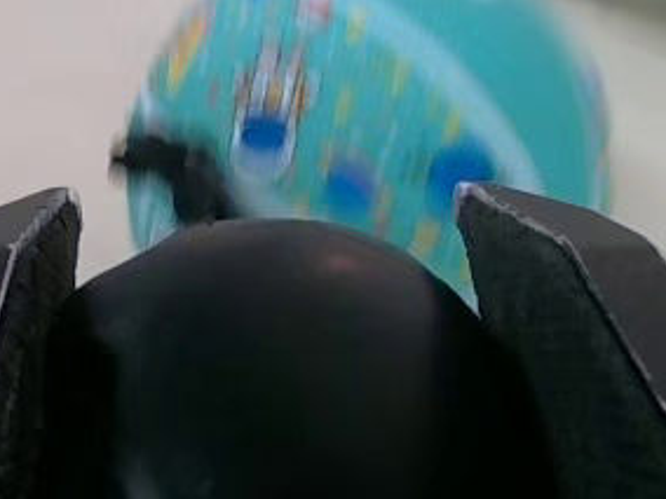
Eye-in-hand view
**The point at (193, 270) is how far from the camera? Use inches. No need to be exact.**
The point at (193, 270) sits about 3 inches away.

**Distance of the point at (505, 223) from the lens? Use inches. No need to be exact.**
It's roughly 3 inches from the lens.

**Estimate how far from the lens the point at (181, 446) is. Use inches. No need to be exact.**
Depth: 3 inches.

**In this photo, does the point at (620, 383) lie less than 1.7 inches from the point the shot was taken from?**
No.

**What's the distance from my viewpoint to the point at (631, 446)? Use inches. No need to be exact.**
Close to 3 inches.

**depth from camera for the point at (369, 427)
Use inches. No need to be exact.**
Looks like 3 inches.

**What's the depth to the point at (71, 315)? Use inches. No need to be exact.**
I'd say 3 inches.

